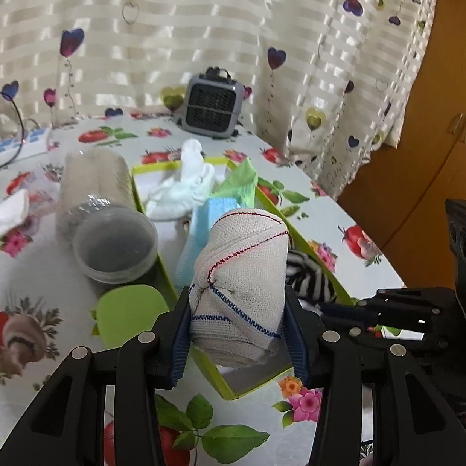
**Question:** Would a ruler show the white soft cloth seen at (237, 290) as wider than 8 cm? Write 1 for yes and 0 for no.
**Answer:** 0

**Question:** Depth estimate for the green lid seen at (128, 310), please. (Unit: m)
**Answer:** About 0.127 m

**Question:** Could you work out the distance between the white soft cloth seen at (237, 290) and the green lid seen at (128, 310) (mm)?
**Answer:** About 78 mm

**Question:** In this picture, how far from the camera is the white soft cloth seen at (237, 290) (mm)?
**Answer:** About 95 mm

